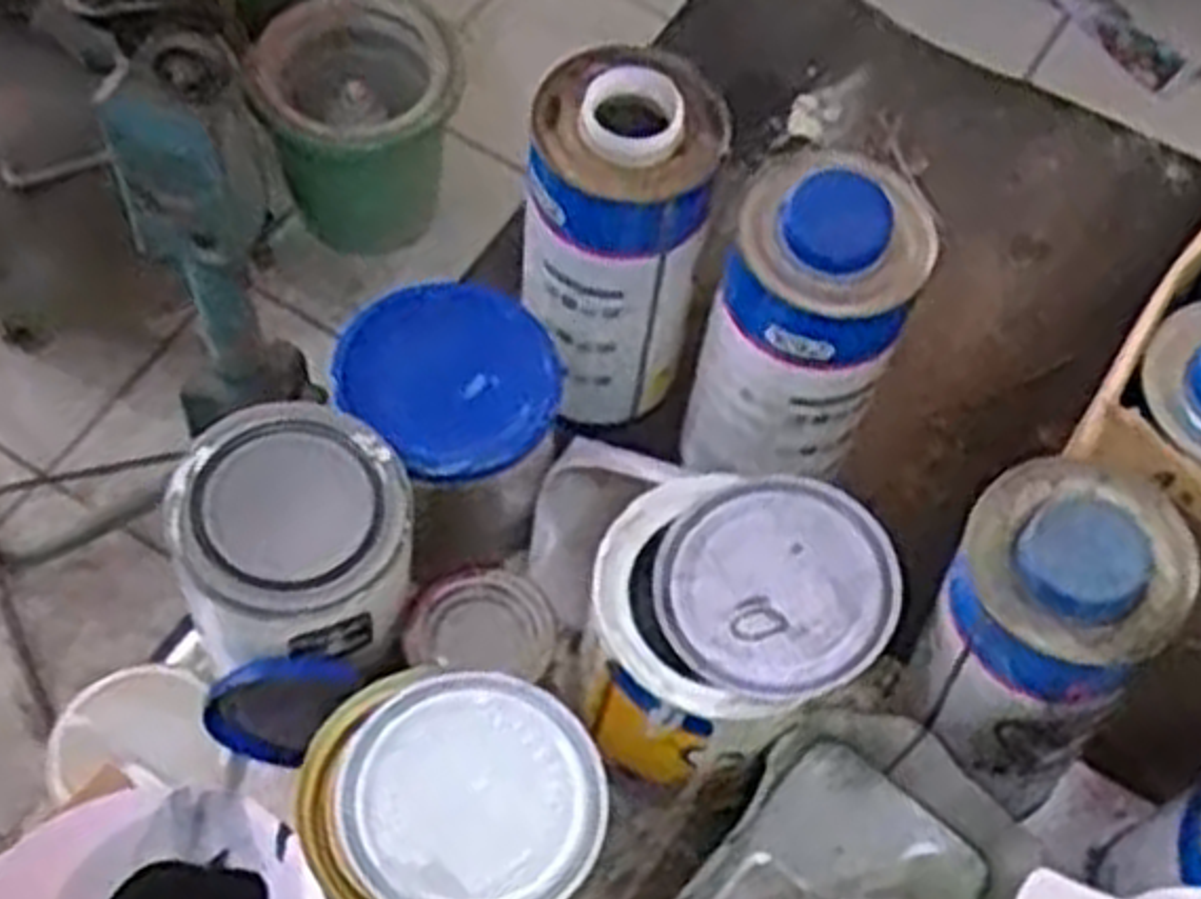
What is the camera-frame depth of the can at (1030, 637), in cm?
64.2
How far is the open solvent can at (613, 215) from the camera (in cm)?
72.4
